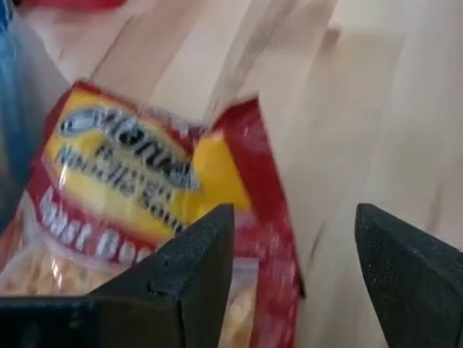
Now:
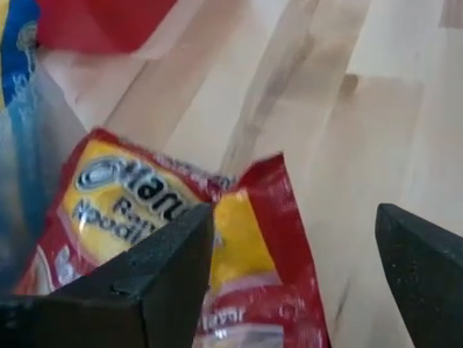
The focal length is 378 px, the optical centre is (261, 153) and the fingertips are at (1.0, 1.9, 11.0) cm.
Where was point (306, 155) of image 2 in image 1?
[287, 105]
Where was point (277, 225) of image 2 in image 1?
[253, 166]
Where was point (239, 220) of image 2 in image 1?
[215, 161]
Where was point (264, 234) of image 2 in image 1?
[241, 175]
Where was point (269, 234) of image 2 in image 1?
[245, 175]
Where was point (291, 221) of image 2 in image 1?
[266, 162]
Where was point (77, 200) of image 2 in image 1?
[59, 147]
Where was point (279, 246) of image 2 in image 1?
[255, 186]
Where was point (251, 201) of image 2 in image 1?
[228, 144]
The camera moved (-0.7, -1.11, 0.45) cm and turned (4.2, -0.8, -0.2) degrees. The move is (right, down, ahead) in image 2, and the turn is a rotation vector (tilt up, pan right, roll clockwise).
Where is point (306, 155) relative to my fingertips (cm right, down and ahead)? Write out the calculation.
Match in image 1: (287, 105)
Lens distortion: small
With the camera's turn undone = (287, 105) rotated by (-4.2, 0.8, 0.2) degrees = (292, 133)
Disparity in y = 133 - 155 = -22 px
Pixels from centre = 133 - 153 = -20 px
Depth = (focal length * move down - pixels from centre * move ahead) / disparity = (378 * (-1.11) - (-20) * 0.45) / (-22) = (-419.58 - (-9)) / (-22) = -410.58 / (-22) = 18.7 cm
Right of the camera = (x - centre x) * depth / focal length = (306 - 261) * 18.7 / 378 = 2.2 cm
Down from the camera = (y - centre y) * depth / focal length = (155 - 153) * 18.7 / 378 = 0.1 cm
From the fingertips = (right, down, depth) - fingertips = (2.2, 0.1, 18.7) - (1.0, 1.9, 11.0) = (1.2, -1.8, 7.7) cm
Between the fingers? no
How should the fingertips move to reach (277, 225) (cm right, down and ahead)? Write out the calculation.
Match in image 1: (253, 166)
Lens distortion: small
With the camera's turn undone = (253, 166) rotated by (-4.2, 0.8, 0.2) degrees = (258, 194)
Disparity in y = 194 - 225 = -31 px
Pixels from centre = 194 - 153 = 41 px
Depth = (focal length * move down - pixels from centre * move ahead) / disparity = (378 * (-1.11) - 41 * 0.45) / (-31) = (-419.58 - 18.45) / (-31) = -438.03 / (-31) = 14.1 cm
Right of the camera = (x - centre x) * depth / focal length = (277 - 261) * 14.1 / 378 = 0.6 cm
Down from the camera = (y - centre y) * depth / focal length = (225 - 153) * 14.1 / 378 = 2.7 cm
From the fingertips = (right, down, depth) - fingertips = (0.6, 2.7, 14.1) - (1.0, 1.9, 11.0) = (-0.4, 0.8, 3.1) cm
Between the fingers? no
